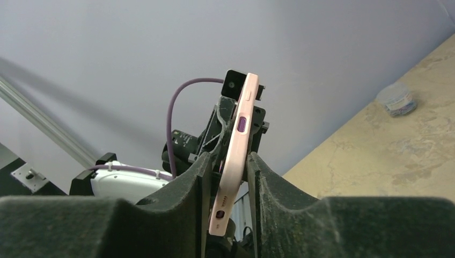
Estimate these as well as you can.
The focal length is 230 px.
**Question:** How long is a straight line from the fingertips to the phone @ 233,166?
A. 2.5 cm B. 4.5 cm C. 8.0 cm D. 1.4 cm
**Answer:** D

